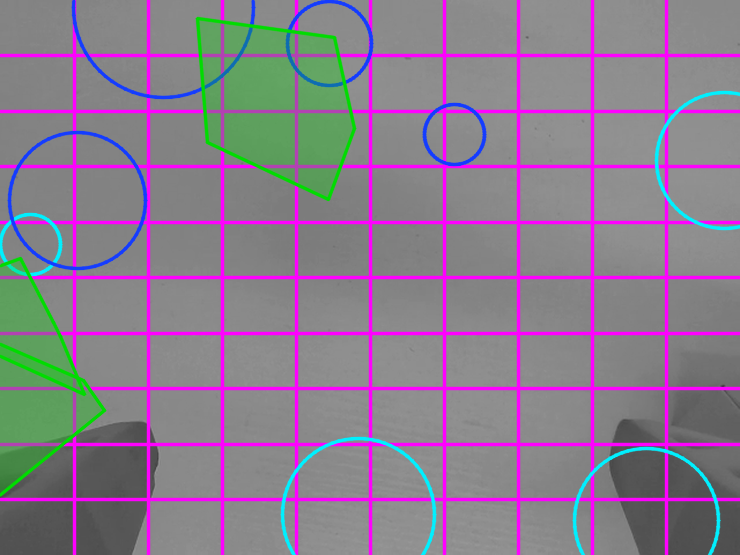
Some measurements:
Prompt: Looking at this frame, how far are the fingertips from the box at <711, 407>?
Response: Approximately 9.7 in.

